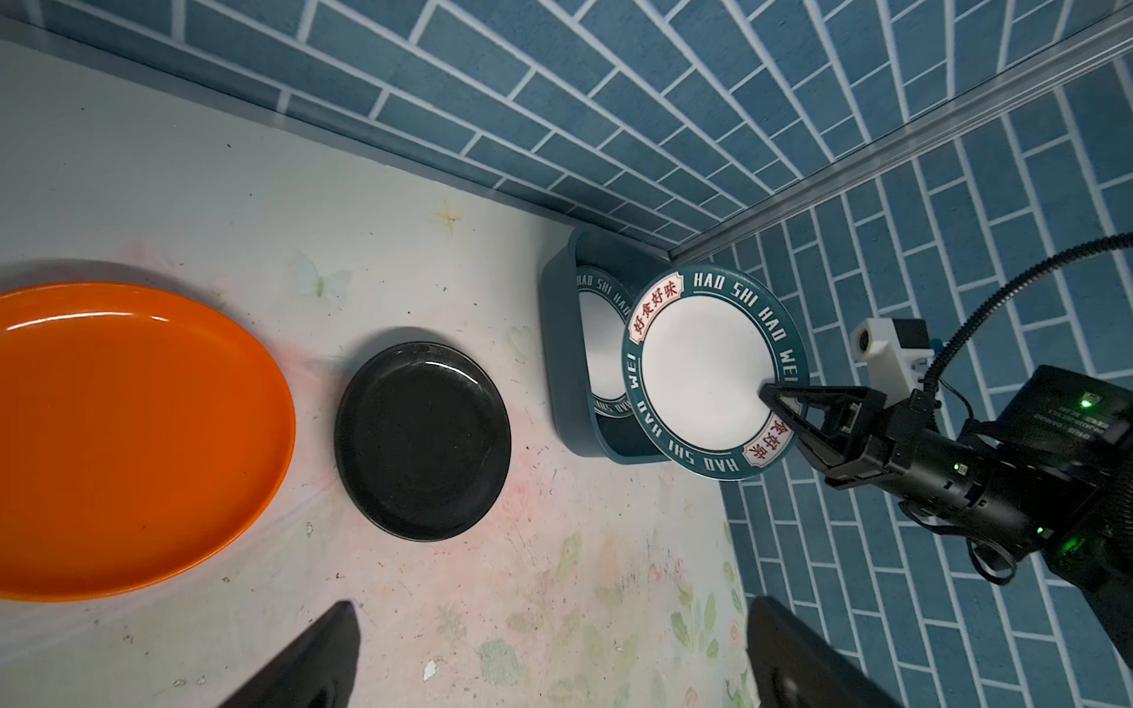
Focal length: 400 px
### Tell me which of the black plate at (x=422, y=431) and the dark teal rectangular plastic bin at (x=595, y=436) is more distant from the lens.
The dark teal rectangular plastic bin

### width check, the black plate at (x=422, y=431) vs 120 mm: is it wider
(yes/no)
Yes

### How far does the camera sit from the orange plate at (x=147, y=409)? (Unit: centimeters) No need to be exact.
22 cm

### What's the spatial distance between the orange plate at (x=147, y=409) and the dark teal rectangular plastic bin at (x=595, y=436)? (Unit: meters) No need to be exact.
0.31 m

